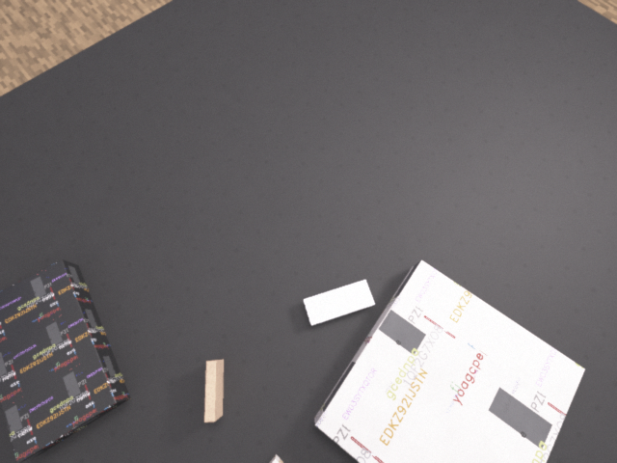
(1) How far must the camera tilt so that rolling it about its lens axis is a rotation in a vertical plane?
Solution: About 71°.
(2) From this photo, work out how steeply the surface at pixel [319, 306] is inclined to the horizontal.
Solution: About 0°.
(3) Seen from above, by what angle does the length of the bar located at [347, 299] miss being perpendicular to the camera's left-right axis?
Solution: About 72°.
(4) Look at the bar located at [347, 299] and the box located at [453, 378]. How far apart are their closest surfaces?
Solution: About 0.014 m.
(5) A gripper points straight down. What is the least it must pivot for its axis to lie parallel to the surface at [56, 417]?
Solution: About 90°.
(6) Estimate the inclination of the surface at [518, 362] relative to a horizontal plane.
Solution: About 0°.
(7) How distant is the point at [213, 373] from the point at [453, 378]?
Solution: About 0.232 m.
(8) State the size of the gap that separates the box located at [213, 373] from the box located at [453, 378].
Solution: About 0.094 m.
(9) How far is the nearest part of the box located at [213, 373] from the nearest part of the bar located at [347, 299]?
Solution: About 0.100 m.
